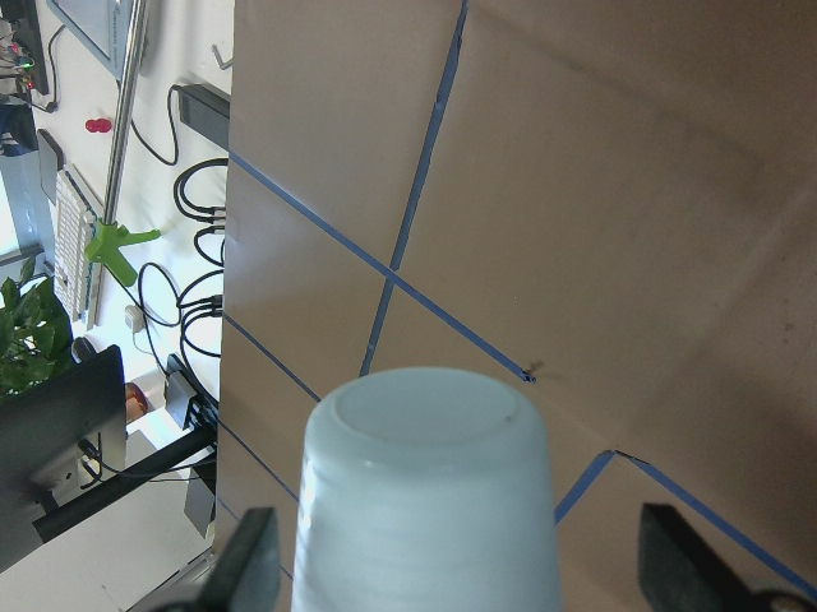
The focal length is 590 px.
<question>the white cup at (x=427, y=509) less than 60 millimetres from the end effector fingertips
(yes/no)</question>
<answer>Yes.</answer>
